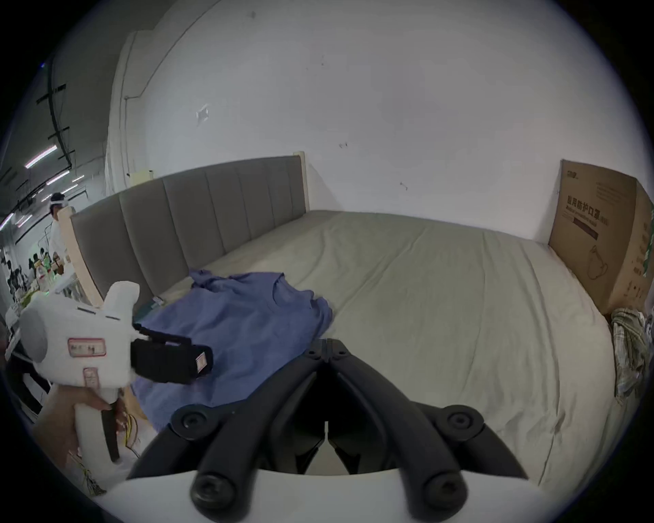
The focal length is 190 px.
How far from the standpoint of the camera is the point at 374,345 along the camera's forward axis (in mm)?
303

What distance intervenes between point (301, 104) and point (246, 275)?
1.05 meters

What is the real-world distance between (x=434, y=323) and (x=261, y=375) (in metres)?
0.32

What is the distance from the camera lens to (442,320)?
12.89 inches

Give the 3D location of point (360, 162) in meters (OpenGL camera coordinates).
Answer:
(0.182, 0.539, -0.948)

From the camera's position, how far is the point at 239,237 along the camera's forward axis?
75.1 centimetres

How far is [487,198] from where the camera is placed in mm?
716

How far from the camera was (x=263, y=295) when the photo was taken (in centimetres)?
45.1

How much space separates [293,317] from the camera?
0.37 meters

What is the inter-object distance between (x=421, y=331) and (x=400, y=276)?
0.18 meters

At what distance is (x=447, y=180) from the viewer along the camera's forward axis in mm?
786

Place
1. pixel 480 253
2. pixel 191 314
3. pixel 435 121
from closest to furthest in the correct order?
1. pixel 191 314
2. pixel 480 253
3. pixel 435 121

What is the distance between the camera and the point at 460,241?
64.6cm

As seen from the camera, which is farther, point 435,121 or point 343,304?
point 435,121

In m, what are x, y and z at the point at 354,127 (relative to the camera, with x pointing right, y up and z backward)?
(0.146, 0.714, -0.864)

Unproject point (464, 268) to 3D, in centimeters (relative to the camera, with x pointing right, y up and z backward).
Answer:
(40.8, -1.9, -47.9)

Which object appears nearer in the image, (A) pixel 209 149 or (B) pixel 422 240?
(B) pixel 422 240

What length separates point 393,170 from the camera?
89.2 cm

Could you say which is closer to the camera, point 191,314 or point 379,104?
point 191,314

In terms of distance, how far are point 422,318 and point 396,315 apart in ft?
0.17

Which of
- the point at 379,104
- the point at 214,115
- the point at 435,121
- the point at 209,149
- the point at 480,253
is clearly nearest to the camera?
the point at 480,253

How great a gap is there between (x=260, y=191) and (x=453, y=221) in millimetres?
973

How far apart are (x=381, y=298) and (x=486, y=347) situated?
24.5cm
